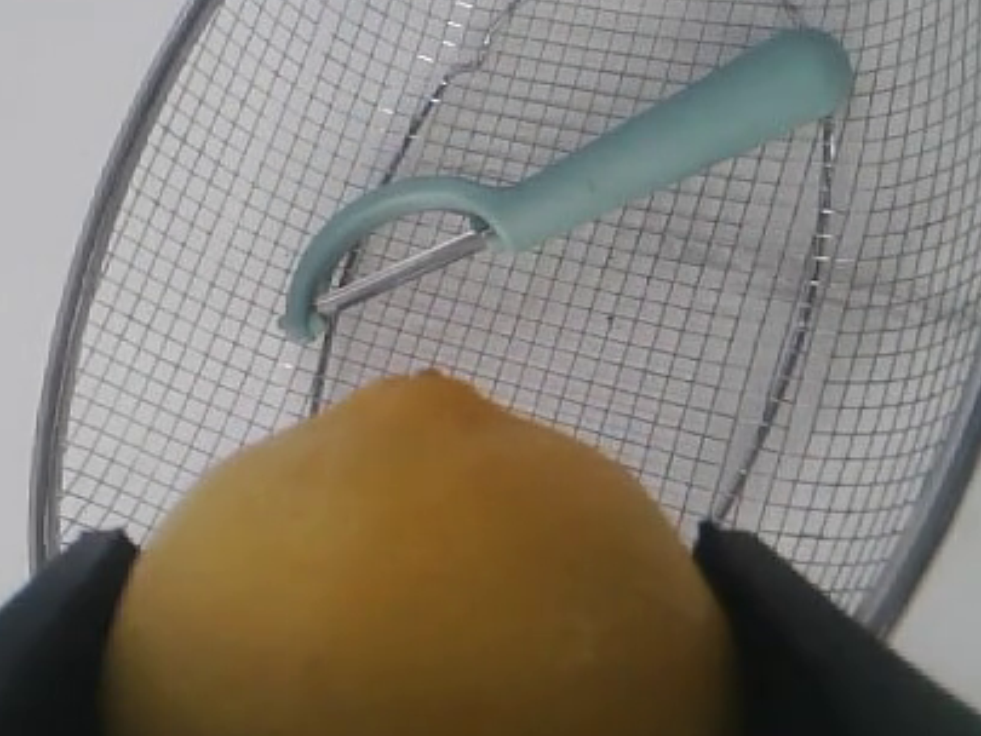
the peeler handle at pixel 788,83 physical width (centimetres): 2.0
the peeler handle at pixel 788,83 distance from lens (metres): 0.298
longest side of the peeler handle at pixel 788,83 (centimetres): 10.1
